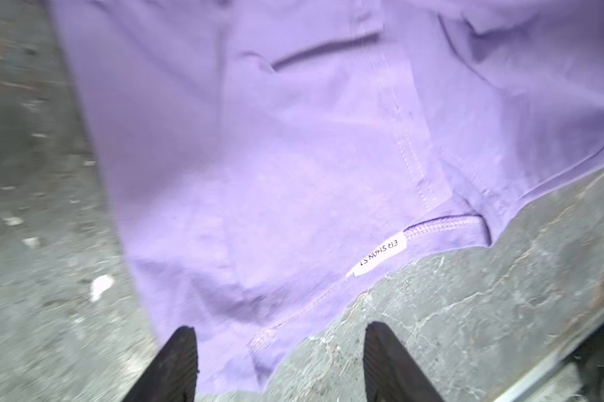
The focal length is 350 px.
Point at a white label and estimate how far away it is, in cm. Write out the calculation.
Location: (394, 245)
Edge pixels: (346, 274), (405, 238)
Size in the image = sqrt((405 - 346)^2 + (274 - 238)^2) = 69 px
Real size: about 4.4 cm
Distance = focal length * real size / size in the image = 350 * 4.4 / 69 = 22.3 cm
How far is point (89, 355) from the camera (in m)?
0.18
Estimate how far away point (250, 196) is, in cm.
19.2
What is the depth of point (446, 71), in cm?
21.1
